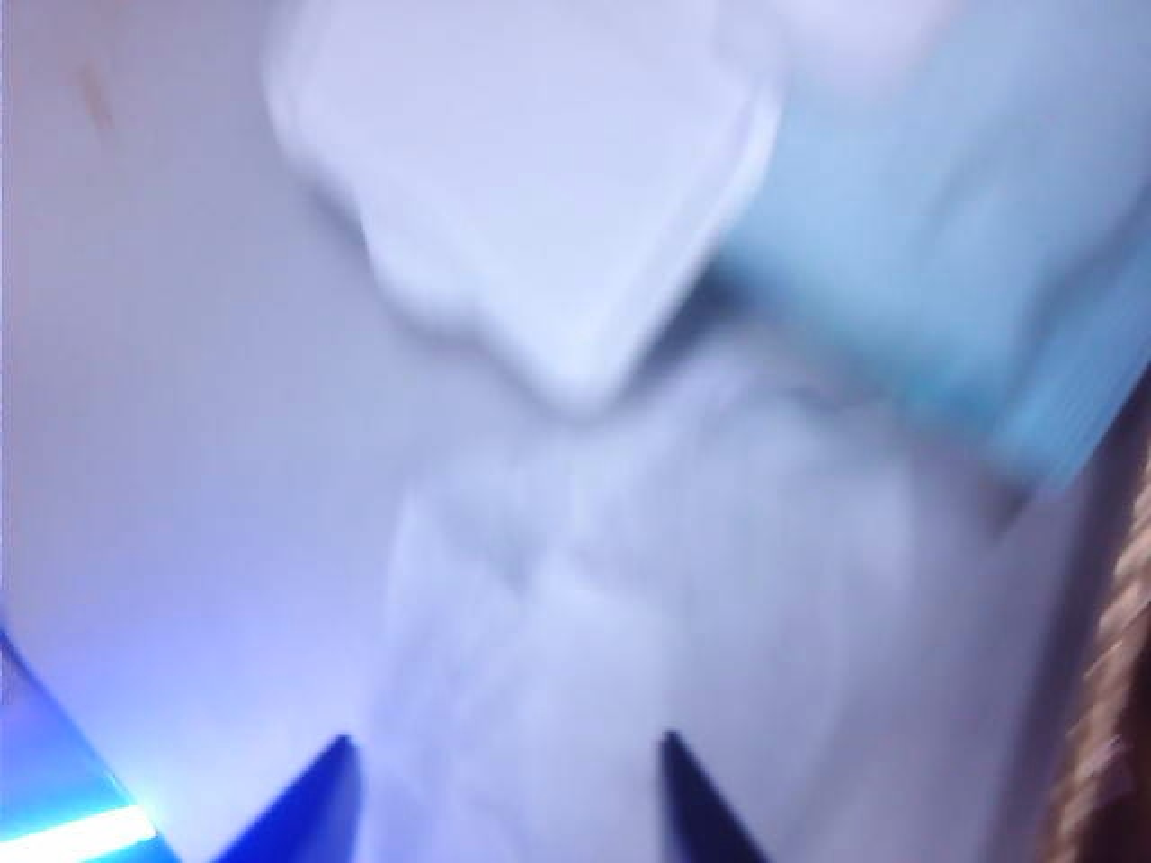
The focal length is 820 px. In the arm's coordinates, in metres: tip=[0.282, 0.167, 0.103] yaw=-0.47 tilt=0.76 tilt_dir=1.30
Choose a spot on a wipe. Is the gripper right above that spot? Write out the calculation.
Wipe: at (594, 594)
Going straight down, the gripper lands at: (617, 676)
Offset right in the image ≈ -0.005 m
Offset up in the image ≈ 0.017 m
Image right, in the arm's axes = (cos(yaw), sin(yaw)) = (cos(-0.47), sin(-0.47)) = (0.892, -0.453)
Image up, in the arm's axes = (-sin(yaw), cos(yaw)) = (0.453, 0.892)
Move = offset right × image right + offset up × image up = -0.005 × (0.892, -0.453) + 0.017 × (0.453, 0.892) = (0.003, 0.017) m
New position = tip + move = (0.282, 0.167) + (0.003, 0.017) = (0.285, 0.184) m
Distance to move = √(0.003² + 0.017²) = 0.017 m
Lined up (within 0.02 m)? 0.017 < 0.02, so yes
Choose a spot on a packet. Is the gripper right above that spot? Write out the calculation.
Packet: at (937, 268)
Going straight down, the gripper lands at: (617, 676)
Offset right in the image ≈ 0.057 m
Offset up in the image ≈ 0.068 m
Image right, in the arm's axes = (cos(yaw), sin(yaw)) = (cos(-0.47), sin(-0.47)) = (0.892, -0.453)
Image up, in the arm's axes = (-sin(yaw), cos(yaw)) = (0.453, 0.892)
Move = offset right × image right + offset up × image up = 0.057 × (0.892, -0.453) + 0.068 × (0.453, 0.892) = (0.082, 0.035) m
New position = tip + move = (0.282, 0.167) + (0.082, 0.035) = (0.364, 0.202) m
Distance to move = √(0.082² + 0.035²) = 0.089 m
Lined up (within 0.02 m)? 0.089 ≥ 0.02, so no
